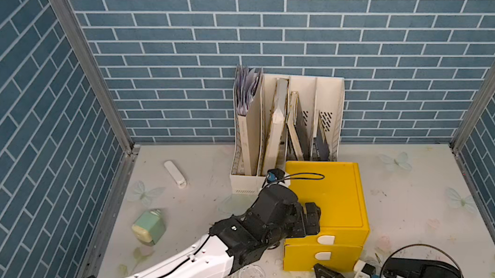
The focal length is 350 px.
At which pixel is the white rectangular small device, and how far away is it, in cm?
(180, 181), 109.5 cm
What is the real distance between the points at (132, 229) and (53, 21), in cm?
56.8
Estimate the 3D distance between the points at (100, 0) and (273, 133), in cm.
55.7
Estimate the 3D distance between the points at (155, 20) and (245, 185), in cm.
51.9
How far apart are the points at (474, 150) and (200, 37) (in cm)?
96.5
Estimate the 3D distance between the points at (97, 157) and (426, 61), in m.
1.045
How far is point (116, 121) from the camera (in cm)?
116.2
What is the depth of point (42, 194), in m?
0.822
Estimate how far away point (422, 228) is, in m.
1.026
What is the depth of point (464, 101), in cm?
113.6
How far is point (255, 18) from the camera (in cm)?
92.2
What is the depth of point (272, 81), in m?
1.051
